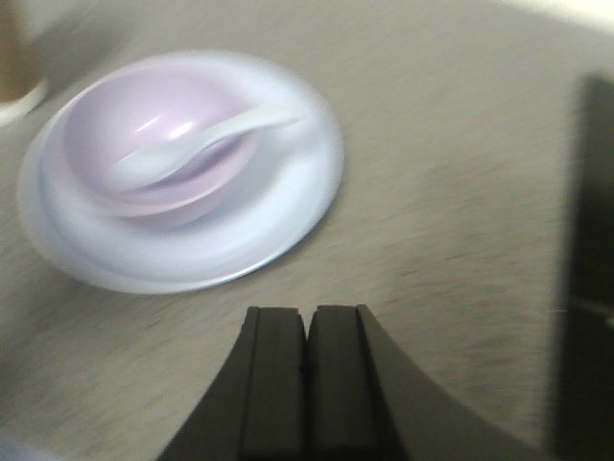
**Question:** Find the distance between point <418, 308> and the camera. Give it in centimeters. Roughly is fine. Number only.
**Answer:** 33

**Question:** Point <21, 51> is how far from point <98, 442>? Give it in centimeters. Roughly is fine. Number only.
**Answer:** 30

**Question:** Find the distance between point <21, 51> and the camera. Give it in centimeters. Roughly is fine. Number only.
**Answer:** 38

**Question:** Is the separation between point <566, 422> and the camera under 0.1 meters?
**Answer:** nope

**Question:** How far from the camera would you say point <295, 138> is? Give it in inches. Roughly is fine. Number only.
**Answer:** 16

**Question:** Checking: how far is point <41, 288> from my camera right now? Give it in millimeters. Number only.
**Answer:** 324

